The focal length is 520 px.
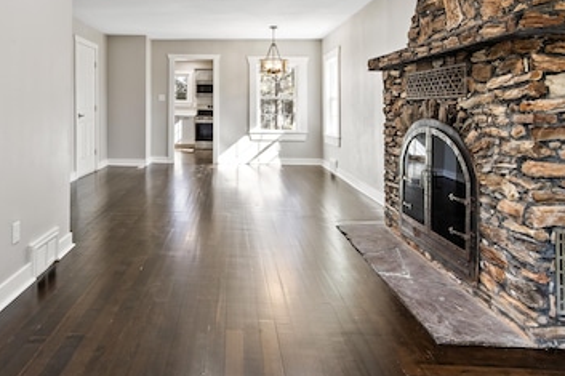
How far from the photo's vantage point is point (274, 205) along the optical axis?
236 inches

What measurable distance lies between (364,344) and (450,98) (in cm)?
176

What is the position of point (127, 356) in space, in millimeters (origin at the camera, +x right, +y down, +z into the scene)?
(-717, 769, 2345)

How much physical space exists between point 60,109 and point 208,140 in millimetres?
11566

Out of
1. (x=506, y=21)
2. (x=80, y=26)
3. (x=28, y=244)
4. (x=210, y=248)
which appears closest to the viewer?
(x=506, y=21)

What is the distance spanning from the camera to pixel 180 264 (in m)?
3.67

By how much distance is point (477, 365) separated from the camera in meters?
2.51

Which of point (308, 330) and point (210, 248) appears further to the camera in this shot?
point (210, 248)

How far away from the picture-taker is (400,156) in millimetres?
4619

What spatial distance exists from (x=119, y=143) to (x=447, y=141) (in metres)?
7.18

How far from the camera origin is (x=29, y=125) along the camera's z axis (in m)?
3.11

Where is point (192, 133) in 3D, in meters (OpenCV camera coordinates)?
(-2.76, -1.66, 15.54)

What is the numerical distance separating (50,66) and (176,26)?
5.08m

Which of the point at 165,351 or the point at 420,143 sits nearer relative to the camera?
the point at 165,351

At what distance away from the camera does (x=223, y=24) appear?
320 inches

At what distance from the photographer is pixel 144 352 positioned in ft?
7.84

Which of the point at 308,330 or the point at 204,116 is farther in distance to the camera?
the point at 204,116

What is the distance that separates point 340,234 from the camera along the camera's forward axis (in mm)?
4760

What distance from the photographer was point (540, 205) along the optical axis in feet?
9.03

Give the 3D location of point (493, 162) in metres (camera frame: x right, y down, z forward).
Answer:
(1.15, -0.15, 3.07)

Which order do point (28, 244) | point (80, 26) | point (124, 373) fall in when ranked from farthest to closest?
1. point (80, 26)
2. point (28, 244)
3. point (124, 373)

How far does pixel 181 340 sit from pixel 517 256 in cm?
177

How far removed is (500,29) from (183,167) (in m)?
7.38
